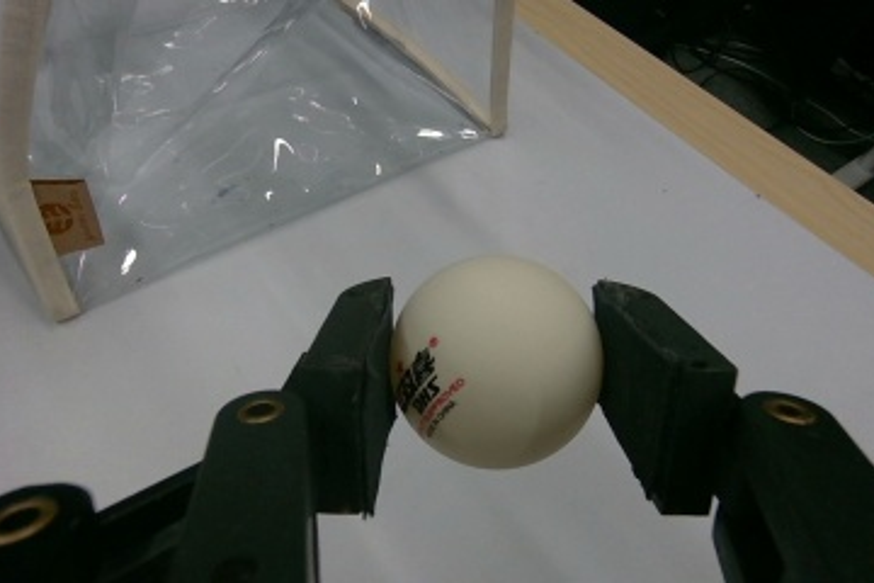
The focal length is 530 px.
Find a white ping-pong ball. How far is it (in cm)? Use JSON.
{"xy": [496, 360], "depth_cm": 7.3}
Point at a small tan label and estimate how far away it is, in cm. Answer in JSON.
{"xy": [66, 217], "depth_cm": 20.8}
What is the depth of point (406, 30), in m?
0.370
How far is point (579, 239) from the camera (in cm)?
28.0
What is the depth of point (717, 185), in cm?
31.6
